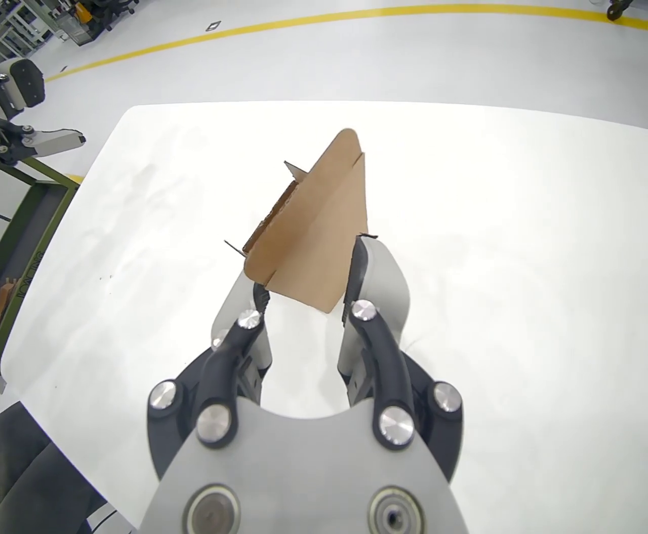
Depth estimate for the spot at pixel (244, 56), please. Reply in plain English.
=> The spot at pixel (244, 56) sits 151.4 centimeters from the camera.
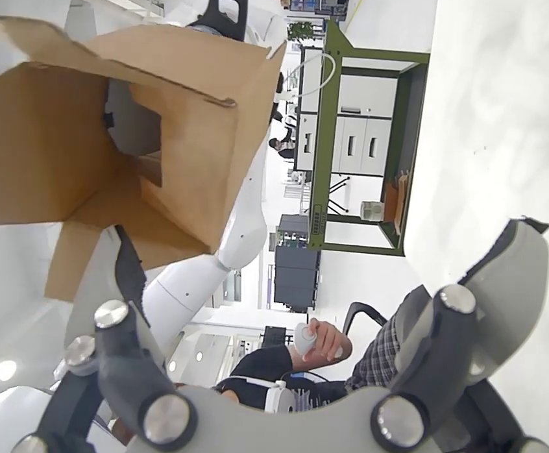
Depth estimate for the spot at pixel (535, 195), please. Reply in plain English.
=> The spot at pixel (535, 195) sits 26.1 centimeters from the camera.
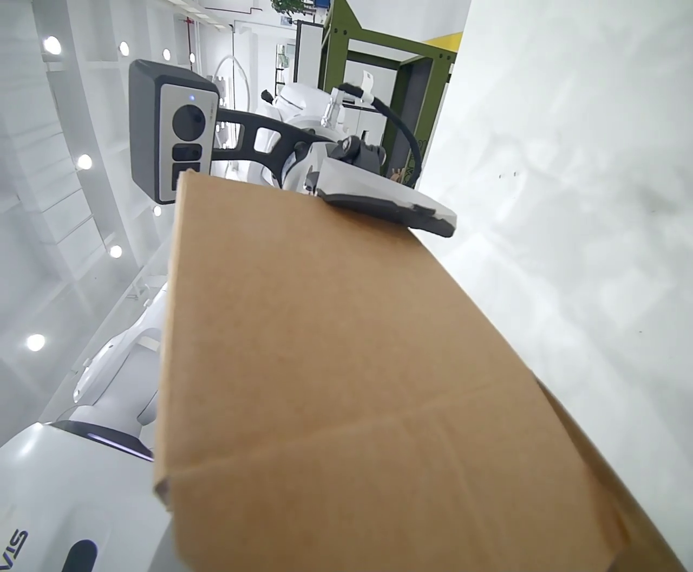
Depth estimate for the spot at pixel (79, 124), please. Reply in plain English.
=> The spot at pixel (79, 124) sits 307.0 centimeters from the camera.
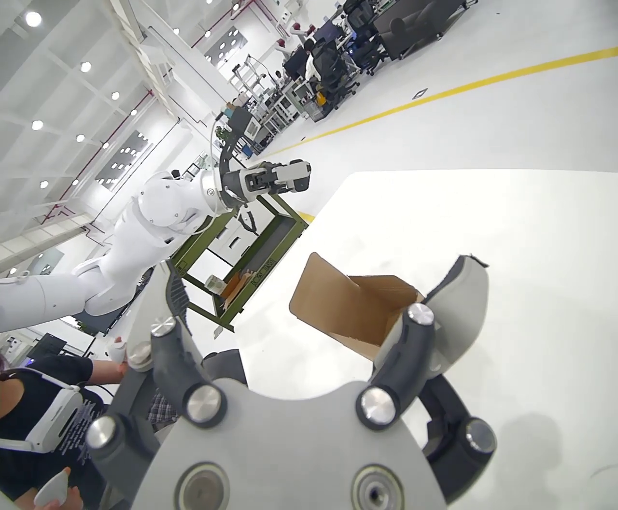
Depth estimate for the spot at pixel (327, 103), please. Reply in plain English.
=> The spot at pixel (327, 103) sits 332.4 centimeters from the camera.
